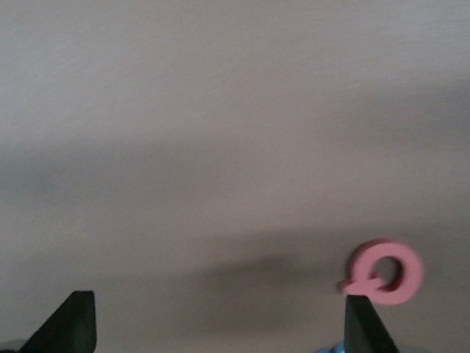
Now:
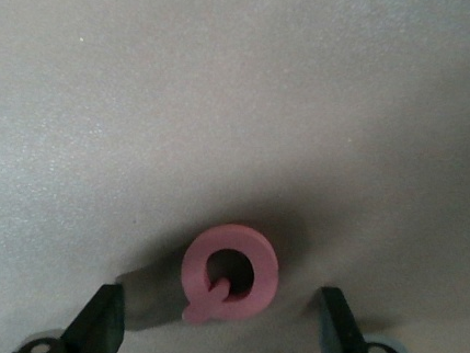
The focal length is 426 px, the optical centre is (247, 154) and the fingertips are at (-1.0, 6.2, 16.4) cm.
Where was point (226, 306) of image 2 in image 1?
[378, 293]
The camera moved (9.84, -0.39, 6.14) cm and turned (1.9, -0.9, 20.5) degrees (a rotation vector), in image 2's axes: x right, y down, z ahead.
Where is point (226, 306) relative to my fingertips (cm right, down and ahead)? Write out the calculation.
Match in image 1: (378, 293)
Lens distortion: small
With the camera's turn undone = (378, 293) rotated by (-1.9, 0.9, -20.5) degrees = (430, 252)
Parallax in x = 430 - 226 = 204 px
Pixels from centre = 430 - 247 = 183 px
Depth = (focal length × move right - pixels from centre × move ahead) / parallax = (426 × 9.84 - 183 × 6.14) / 204 = (4191.84 - 1123.62) / 204 = 3068.22 / 204 = 15.0 cm
Right of the camera = (x - centre x) × depth / focal length = (226 - 247) × 15.0 / 426 = -0.7 cm
Down from the camera = (y - centre y) × depth / focal length = (306 - 154) × 15.0 / 426 = 5.4 cm
From the fingertips = (right, down, depth) - fingertips = (-0.7, 5.4, 15.0) - (-1.0, 6.2, 16.4) = (0.3, -0.8, -1.4) cm
Between the fingers? yes
